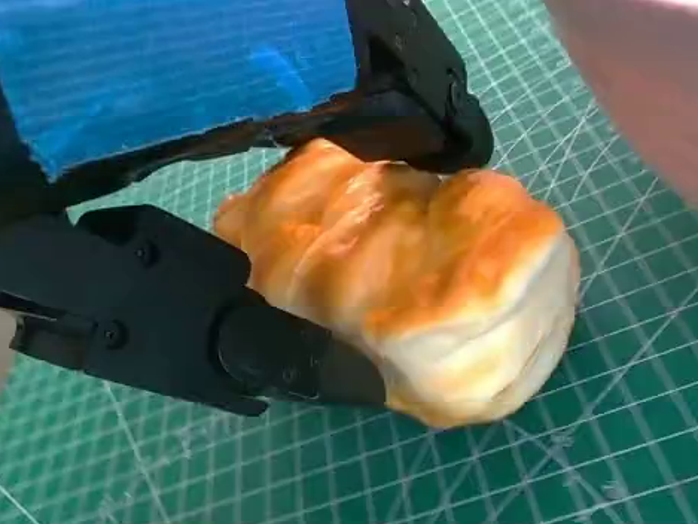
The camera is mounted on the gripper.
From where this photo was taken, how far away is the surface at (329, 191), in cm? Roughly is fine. 15 cm.
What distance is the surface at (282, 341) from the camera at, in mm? 101 mm.
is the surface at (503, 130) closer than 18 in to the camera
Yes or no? Yes.
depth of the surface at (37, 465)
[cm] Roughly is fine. 21 cm.
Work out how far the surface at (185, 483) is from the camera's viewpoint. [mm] 174 mm.
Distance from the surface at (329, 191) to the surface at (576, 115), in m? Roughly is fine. 0.11 m.
